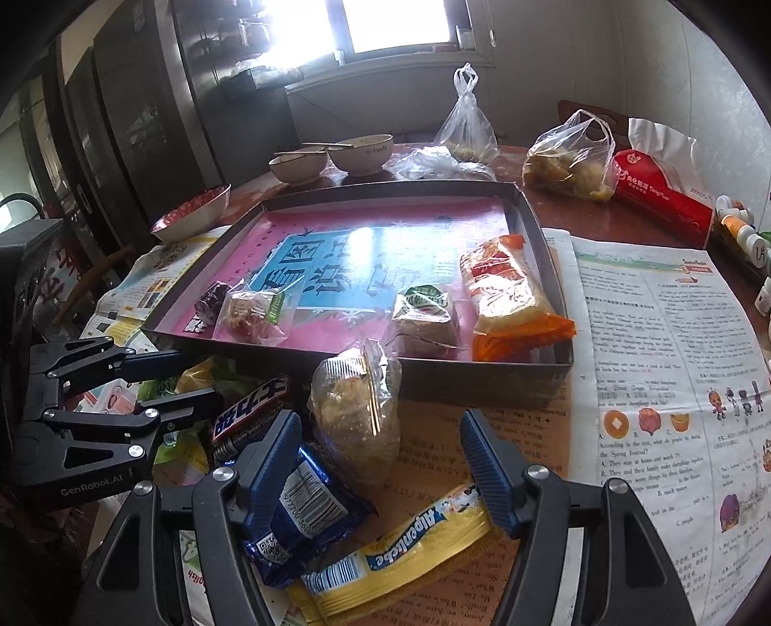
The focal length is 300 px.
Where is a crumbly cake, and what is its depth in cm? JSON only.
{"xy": [357, 410], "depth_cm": 11.1}
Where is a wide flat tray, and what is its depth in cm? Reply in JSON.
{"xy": [530, 381], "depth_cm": 12.1}
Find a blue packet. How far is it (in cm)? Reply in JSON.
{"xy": [304, 506], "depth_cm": 10.4}
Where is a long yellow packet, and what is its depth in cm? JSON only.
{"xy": [405, 549], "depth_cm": 9.1}
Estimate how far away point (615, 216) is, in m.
0.27
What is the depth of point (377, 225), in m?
0.27
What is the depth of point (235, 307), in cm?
17.8
